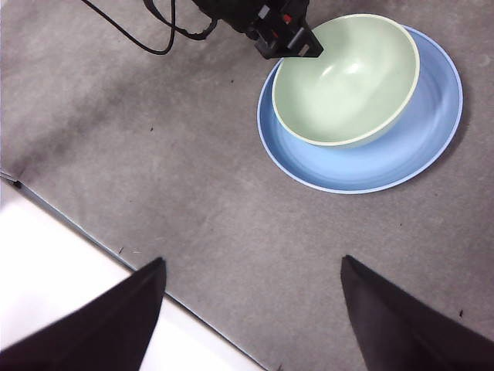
Along the tool axis, the bowl @ column 343, row 77 sits beyond the tool tip by 29.1 centimetres.
Along the tool axis, the plate @ column 370, row 165 sits beyond the tool tip by 22.7 centimetres.
Pointing the fingers straight at the bowl @ column 343, row 77 calls for a shift of 9.8 centimetres to the right and 4.3 centimetres up.
